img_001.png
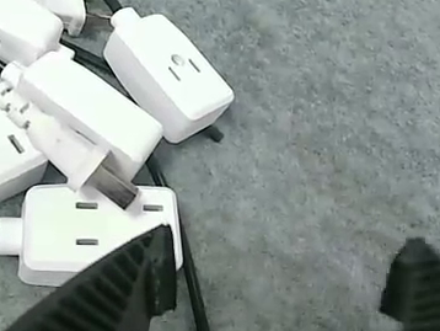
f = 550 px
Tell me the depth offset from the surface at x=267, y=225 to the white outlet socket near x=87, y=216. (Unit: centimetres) -4.7 centimetres
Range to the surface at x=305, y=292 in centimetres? 21.1 centimetres
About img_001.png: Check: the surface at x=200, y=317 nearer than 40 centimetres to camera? yes
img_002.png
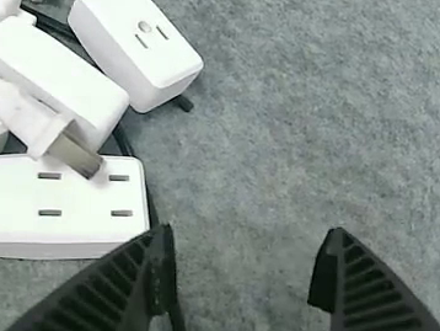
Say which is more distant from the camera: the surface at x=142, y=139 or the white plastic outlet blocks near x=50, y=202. the surface at x=142, y=139
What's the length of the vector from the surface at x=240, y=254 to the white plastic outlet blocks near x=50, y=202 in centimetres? 7.4 centimetres
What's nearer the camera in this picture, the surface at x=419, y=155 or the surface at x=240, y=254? the surface at x=240, y=254
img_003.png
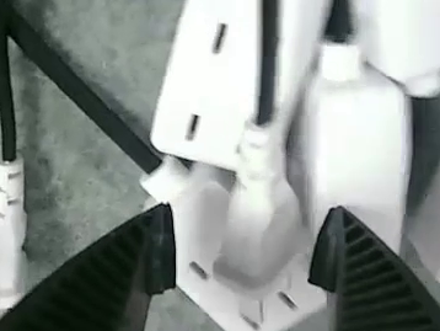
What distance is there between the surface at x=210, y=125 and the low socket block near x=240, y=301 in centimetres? 5.2 centimetres
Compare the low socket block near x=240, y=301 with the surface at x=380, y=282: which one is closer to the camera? the surface at x=380, y=282
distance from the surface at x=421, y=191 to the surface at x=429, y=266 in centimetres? 2.1 centimetres
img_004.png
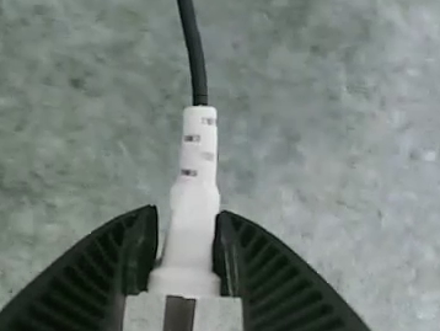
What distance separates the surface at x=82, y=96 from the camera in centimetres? 16.5 centimetres
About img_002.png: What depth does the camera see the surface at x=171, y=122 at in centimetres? 21.3 centimetres
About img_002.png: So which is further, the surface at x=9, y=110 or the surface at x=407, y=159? the surface at x=407, y=159
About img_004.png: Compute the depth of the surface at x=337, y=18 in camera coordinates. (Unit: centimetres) 19.8 centimetres
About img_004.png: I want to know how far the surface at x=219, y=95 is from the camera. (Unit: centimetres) 18.7 centimetres
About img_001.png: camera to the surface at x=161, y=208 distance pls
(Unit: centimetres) 17.8 centimetres
